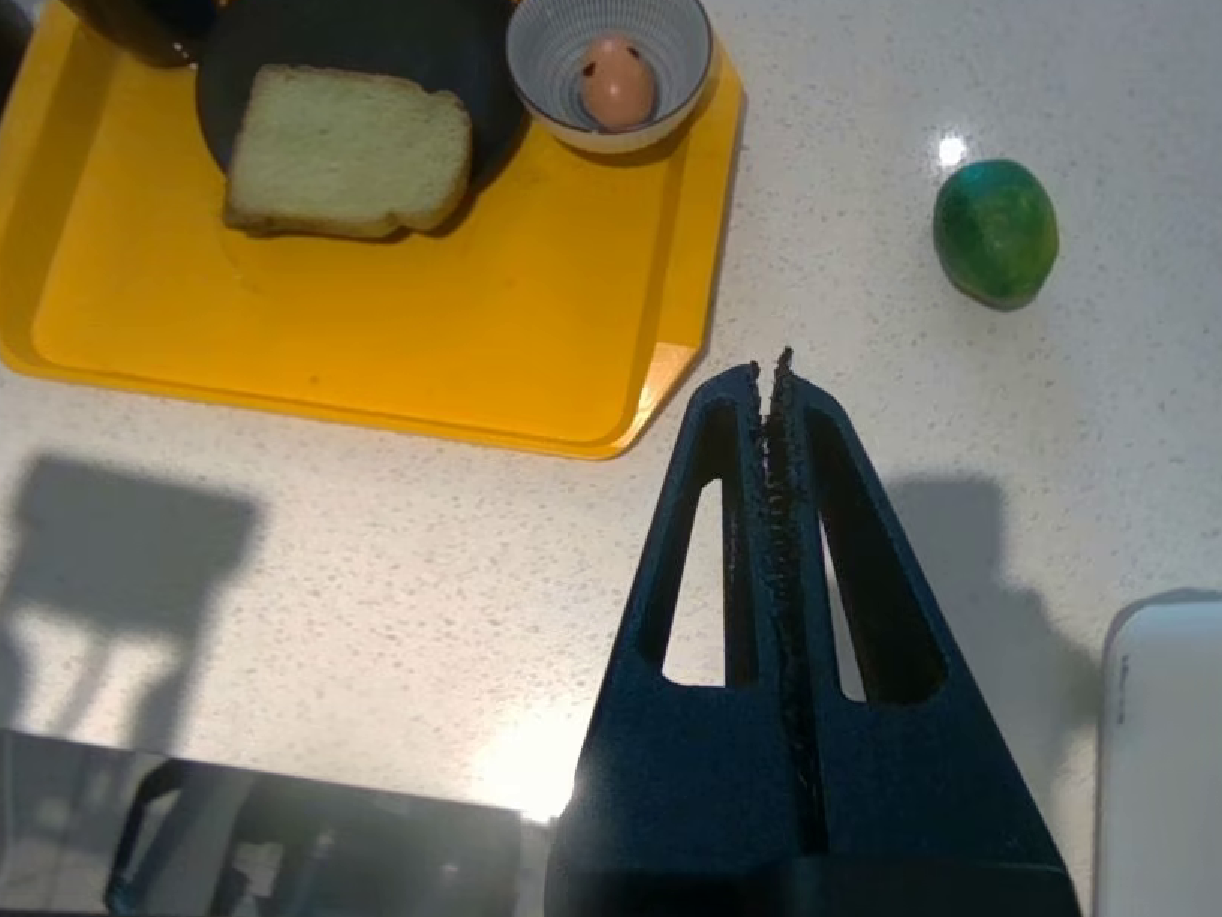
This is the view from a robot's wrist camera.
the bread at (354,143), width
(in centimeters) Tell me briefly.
About 13.9 cm, judging by the image.
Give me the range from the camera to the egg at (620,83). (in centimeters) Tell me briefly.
Somewhere near 55.0 cm.
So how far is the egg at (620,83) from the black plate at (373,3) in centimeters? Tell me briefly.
Roughly 17.8 cm in a straight line.
